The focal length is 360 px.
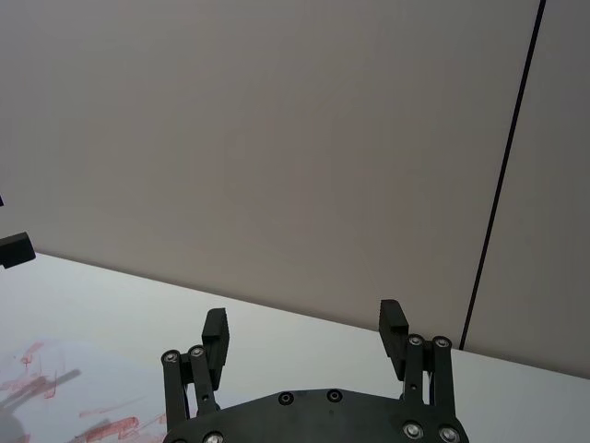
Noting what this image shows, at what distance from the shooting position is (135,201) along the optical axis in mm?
525

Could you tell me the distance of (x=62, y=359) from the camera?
390 millimetres

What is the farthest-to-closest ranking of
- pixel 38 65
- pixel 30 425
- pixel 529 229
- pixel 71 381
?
1. pixel 38 65
2. pixel 529 229
3. pixel 71 381
4. pixel 30 425

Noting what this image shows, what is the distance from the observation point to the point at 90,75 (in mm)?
484

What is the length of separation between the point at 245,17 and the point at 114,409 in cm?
42.9

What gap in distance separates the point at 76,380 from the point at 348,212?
346 millimetres

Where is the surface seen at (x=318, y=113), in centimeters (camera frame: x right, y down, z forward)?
(2.6, -12.6, 42.4)

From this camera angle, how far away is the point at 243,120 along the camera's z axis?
0.450 meters

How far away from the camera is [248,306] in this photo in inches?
19.18

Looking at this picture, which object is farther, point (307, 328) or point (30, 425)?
point (307, 328)

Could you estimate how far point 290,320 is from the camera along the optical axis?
0.462 meters

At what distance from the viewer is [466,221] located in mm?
414

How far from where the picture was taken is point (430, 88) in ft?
1.259

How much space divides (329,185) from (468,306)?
0.226 metres

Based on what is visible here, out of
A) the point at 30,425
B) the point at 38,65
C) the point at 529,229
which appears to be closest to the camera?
the point at 30,425

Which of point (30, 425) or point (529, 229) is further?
point (529, 229)

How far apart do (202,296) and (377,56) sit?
377mm

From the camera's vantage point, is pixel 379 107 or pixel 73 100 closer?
pixel 379 107

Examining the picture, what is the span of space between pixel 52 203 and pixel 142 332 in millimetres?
296

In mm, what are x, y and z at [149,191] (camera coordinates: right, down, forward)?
(-209, -43, 513)

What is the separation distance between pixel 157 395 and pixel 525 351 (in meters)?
0.423

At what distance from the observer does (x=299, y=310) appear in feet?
1.634

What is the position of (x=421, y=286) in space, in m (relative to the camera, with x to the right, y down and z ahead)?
(0.154, 0.080, 0.447)
